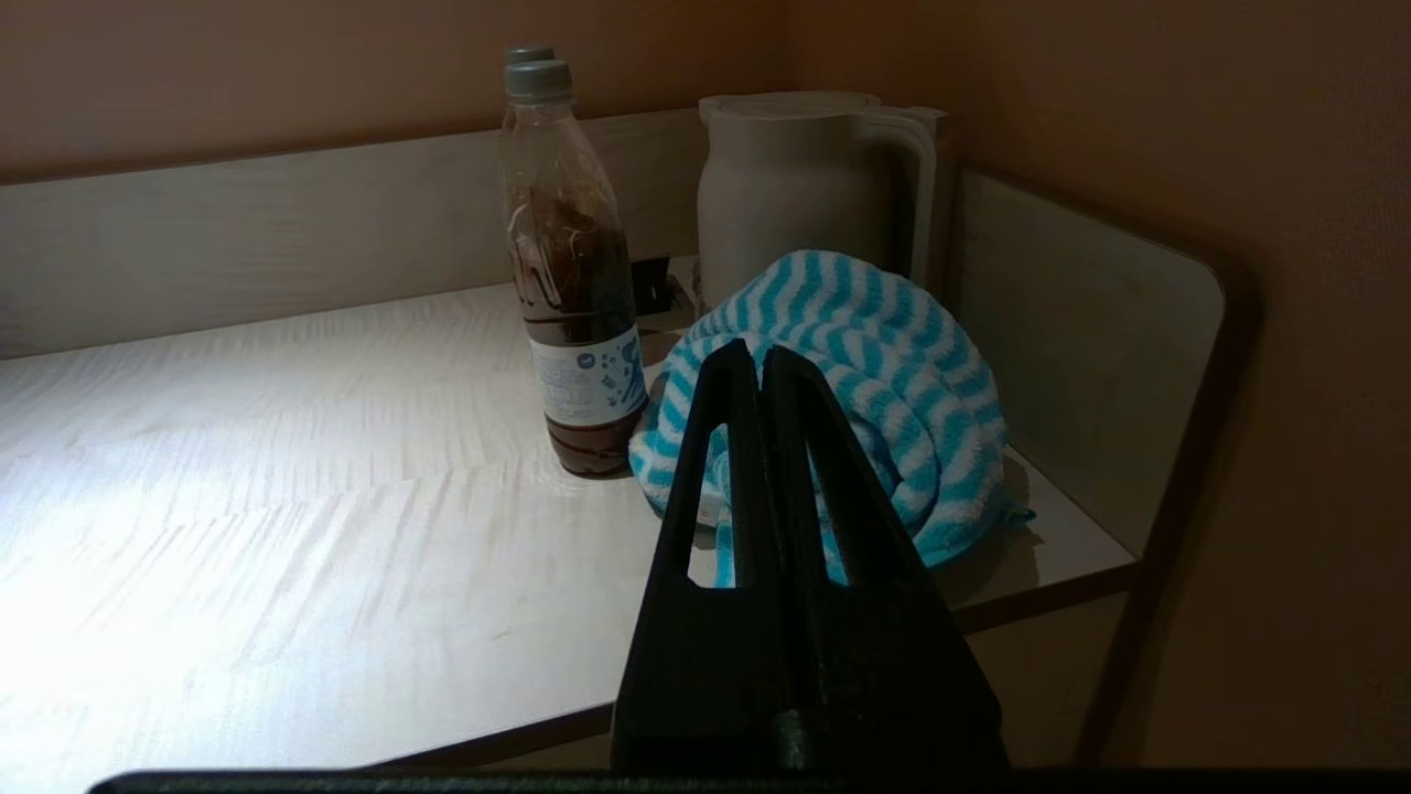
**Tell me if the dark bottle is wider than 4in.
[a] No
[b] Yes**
[a]

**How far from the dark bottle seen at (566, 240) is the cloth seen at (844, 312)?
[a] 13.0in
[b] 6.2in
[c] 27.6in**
[b]

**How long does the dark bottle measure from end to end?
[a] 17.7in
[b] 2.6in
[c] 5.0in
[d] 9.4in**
[d]

